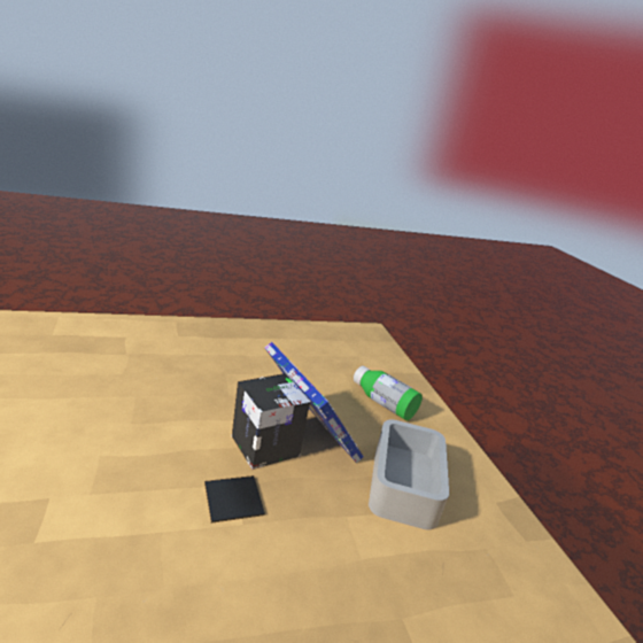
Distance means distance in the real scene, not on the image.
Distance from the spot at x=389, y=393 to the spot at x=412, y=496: 210 mm
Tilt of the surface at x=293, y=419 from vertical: 0°
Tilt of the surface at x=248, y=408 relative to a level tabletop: 89°
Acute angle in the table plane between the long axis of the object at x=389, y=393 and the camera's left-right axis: 43°
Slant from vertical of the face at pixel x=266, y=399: 90°
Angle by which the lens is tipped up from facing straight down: 65°
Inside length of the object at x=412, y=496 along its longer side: 112 mm
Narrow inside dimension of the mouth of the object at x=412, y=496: 65 mm
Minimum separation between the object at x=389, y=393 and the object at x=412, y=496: 57 mm
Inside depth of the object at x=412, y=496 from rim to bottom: 37 mm
